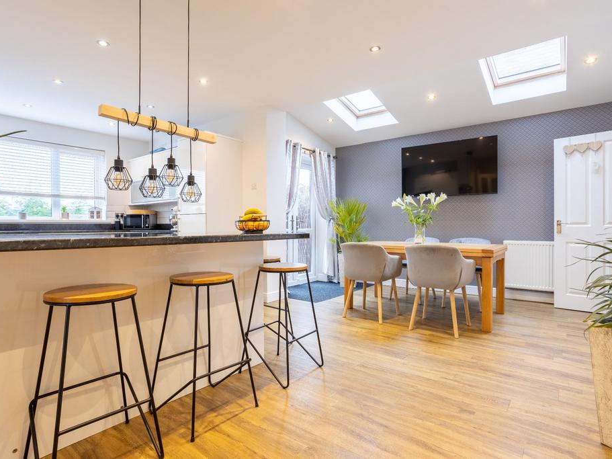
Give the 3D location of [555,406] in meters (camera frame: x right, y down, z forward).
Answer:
(1.40, 0.99, 1.93)

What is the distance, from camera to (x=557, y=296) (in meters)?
4.21

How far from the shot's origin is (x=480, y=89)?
13.9 feet

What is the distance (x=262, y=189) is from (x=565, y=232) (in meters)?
3.76

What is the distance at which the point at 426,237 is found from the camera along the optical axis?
5.31 metres

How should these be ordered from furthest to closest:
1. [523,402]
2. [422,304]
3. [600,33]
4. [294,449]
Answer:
[422,304] → [600,33] → [523,402] → [294,449]

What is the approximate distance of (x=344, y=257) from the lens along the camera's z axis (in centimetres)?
388

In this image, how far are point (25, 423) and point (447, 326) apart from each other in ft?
10.9

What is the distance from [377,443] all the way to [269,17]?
285 cm

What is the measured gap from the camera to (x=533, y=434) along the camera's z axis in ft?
5.47

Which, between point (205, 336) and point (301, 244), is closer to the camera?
point (205, 336)

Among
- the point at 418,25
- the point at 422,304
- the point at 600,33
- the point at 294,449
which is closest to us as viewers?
the point at 294,449

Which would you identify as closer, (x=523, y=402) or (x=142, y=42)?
(x=523, y=402)

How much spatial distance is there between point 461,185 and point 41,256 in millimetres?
5020

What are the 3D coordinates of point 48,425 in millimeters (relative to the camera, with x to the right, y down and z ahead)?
(-1146, 869, 1513)

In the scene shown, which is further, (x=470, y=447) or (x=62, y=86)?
(x=62, y=86)

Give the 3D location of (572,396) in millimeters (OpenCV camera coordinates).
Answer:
(1585, 990, 2039)

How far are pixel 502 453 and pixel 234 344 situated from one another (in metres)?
1.62

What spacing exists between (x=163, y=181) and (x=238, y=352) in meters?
1.28

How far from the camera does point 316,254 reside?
6204mm

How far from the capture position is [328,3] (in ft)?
7.97

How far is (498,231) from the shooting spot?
192 inches

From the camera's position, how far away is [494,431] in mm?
1689
